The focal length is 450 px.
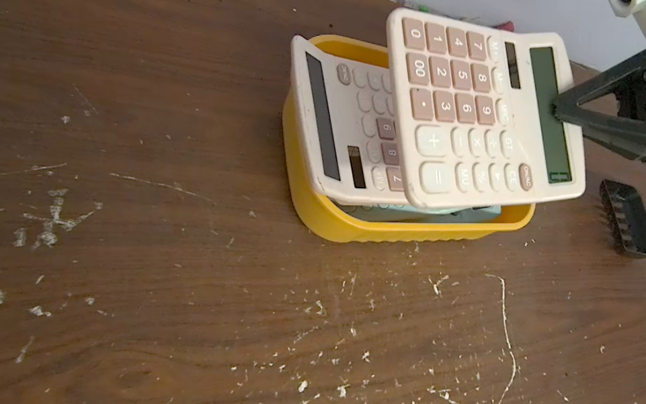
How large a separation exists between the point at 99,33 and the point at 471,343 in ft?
1.276

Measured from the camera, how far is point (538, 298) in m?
0.460

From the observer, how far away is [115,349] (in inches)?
12.15

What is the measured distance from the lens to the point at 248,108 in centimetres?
40.9

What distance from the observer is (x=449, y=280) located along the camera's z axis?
42.3 cm

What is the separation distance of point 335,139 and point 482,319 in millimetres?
224

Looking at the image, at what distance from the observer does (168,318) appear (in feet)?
1.067

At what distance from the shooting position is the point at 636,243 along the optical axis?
1.768ft

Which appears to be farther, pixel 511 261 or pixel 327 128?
pixel 511 261

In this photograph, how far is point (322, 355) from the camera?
1.162ft

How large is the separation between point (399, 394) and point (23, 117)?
324 mm

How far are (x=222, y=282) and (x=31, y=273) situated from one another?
10.8 cm

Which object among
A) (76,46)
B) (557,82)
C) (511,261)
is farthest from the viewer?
(511,261)

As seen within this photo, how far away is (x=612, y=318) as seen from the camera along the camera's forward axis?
19.64 inches

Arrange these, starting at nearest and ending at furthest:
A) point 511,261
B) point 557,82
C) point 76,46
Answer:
point 557,82, point 76,46, point 511,261

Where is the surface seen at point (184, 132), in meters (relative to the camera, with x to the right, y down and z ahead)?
(-0.102, -0.049, 0.378)

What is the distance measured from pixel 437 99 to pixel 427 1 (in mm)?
367

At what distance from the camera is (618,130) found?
282mm

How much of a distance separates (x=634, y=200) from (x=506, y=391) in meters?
0.360

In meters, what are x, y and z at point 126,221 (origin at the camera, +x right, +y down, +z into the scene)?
(-0.128, 0.013, 0.339)

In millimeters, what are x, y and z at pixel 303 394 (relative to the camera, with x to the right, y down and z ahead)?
(-12, 133, 339)

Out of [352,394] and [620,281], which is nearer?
[352,394]
